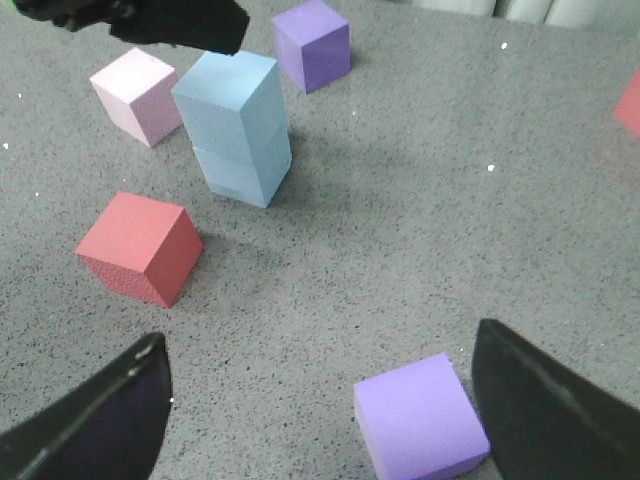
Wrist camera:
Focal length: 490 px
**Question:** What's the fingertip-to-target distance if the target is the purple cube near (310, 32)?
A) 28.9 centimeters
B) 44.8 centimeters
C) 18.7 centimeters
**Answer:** B

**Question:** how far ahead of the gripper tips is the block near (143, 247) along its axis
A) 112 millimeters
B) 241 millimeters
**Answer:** B

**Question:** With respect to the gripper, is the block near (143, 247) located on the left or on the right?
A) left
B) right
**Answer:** A

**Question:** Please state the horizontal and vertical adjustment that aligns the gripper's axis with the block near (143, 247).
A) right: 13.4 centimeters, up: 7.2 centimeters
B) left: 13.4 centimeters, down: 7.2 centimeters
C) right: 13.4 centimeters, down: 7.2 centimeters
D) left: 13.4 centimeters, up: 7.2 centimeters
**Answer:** B

